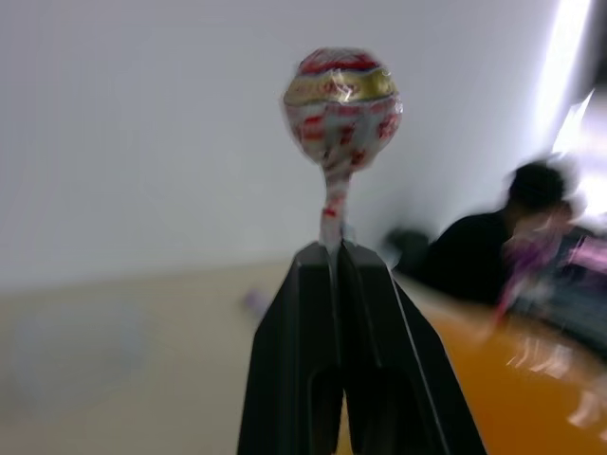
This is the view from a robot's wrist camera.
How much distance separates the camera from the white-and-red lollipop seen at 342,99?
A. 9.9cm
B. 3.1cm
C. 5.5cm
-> A.
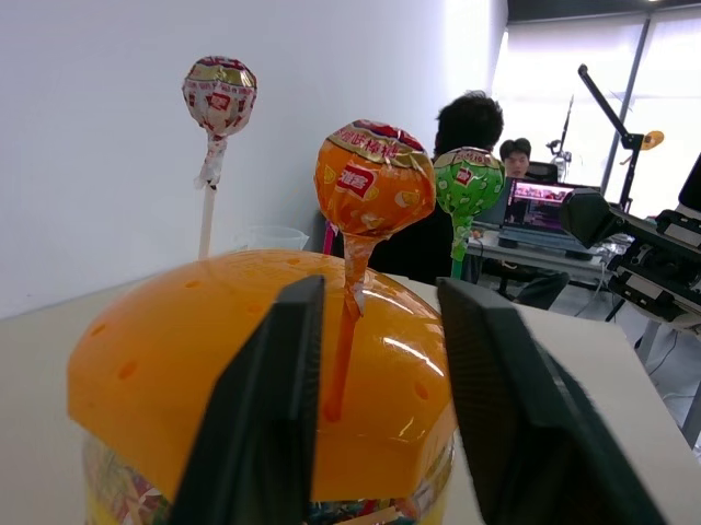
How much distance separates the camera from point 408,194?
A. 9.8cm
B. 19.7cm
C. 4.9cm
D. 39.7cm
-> A.
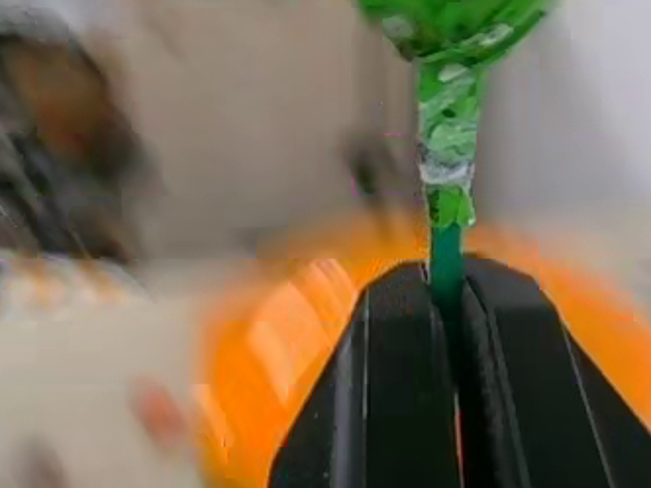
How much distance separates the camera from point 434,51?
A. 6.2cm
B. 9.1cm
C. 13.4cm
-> B.
